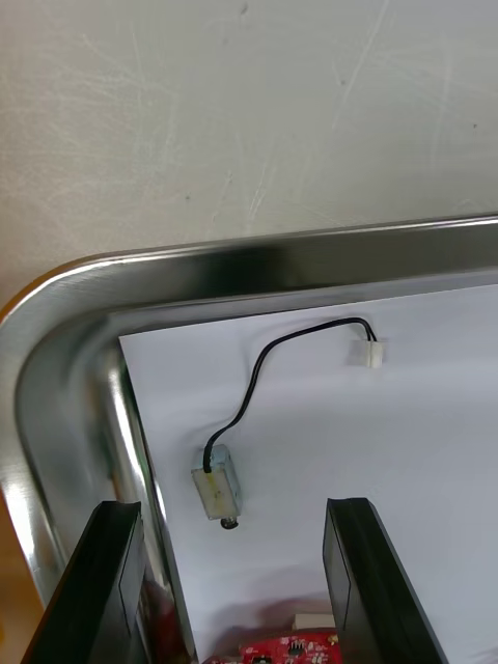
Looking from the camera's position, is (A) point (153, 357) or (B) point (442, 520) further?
(B) point (442, 520)

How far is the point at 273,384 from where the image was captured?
0.13 meters

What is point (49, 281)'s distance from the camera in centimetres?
8.5

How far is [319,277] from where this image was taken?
87 millimetres

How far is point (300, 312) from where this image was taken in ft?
0.39

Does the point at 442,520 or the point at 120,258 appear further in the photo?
the point at 442,520

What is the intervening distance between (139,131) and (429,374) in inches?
4.31

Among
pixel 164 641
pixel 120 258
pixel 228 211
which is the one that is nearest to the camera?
pixel 120 258

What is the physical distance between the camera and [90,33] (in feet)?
0.31

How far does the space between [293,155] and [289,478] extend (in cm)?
10.1

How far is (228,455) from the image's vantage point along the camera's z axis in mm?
132

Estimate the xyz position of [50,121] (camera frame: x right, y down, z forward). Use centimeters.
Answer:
(-4.7, -5.0, 10.1)

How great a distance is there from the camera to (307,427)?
0.13 m

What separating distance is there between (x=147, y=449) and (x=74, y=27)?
0.12 meters

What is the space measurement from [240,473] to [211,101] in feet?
0.36

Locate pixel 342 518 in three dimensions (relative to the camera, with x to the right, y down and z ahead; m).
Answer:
(0.024, 0.045, 0.093)

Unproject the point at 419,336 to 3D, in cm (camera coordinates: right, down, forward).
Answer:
(5.5, 0.4, 12.3)

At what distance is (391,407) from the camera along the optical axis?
130 millimetres

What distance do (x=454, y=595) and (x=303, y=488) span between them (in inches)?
3.32

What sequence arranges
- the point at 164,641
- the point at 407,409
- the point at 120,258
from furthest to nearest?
1. the point at 164,641
2. the point at 407,409
3. the point at 120,258

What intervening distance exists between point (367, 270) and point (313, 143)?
0.134 feet

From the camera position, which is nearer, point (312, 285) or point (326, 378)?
point (312, 285)

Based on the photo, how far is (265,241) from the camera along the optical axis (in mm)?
84
